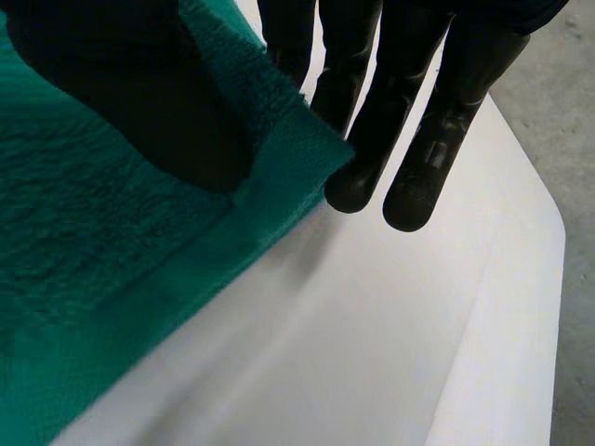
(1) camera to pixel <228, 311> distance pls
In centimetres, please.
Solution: 14.9 centimetres
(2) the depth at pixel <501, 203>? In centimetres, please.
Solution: 38.2 centimetres
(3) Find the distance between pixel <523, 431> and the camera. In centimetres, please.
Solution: 27.3 centimetres
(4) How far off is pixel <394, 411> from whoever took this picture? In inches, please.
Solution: 7.6 inches
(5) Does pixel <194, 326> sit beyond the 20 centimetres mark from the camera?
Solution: no
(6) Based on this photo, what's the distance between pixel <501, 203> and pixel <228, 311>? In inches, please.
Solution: 13.5 inches
